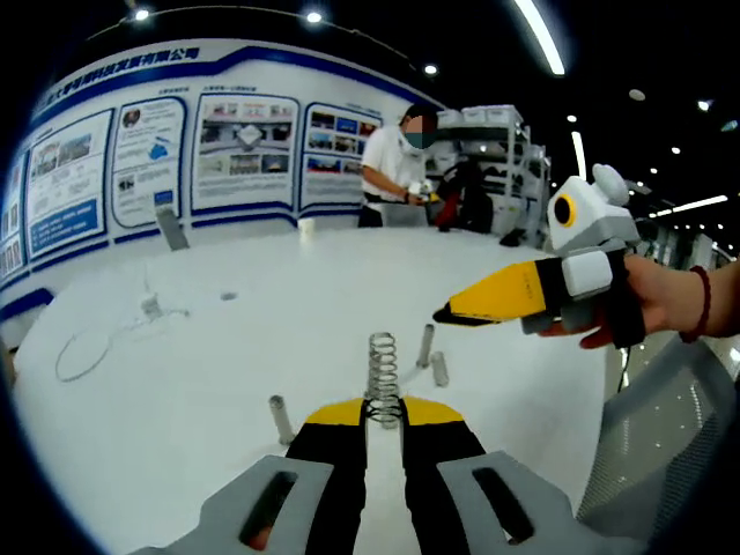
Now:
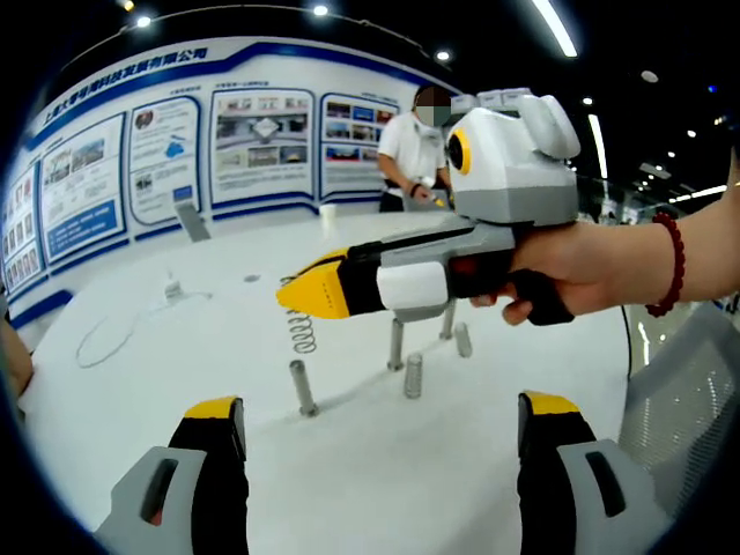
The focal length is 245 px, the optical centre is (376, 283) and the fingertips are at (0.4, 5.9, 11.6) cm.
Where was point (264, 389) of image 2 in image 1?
[242, 418]
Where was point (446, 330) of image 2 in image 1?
[423, 358]
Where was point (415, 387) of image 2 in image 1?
[392, 418]
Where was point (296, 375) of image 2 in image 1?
[276, 410]
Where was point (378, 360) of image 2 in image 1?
[355, 389]
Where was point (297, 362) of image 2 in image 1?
[277, 398]
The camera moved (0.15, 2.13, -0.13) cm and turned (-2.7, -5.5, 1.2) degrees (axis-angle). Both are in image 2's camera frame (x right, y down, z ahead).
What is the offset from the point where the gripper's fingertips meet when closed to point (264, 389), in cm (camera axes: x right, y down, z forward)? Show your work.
Same point in image 1: (242, 418)
Lens distortion: too large to triangulate
Estimated depth ~ 20.7 cm
Right of the camera ~ -11.0 cm
Down from the camera ~ 10.4 cm
From the fingertips = (right, down, depth) - fingertips = (-11.0, 10.4, 20.7) - (0.4, 5.9, 11.6) = (-11.4, 4.5, 9.1) cm
Would the fingertips close on that exact spot? no
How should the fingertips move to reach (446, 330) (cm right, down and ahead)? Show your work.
Same point in image 1: (423, 358)
Lens distortion: too large to triangulate
Estimated depth ~ 28.8 cm
Right of the camera ~ 8.6 cm
Down from the camera ~ 5.7 cm
From the fingertips = (right, down, depth) - fingertips = (8.6, 5.7, 28.8) - (0.4, 5.9, 11.6) = (8.2, -0.2, 17.2) cm
Would the fingertips close on that exact spot? no
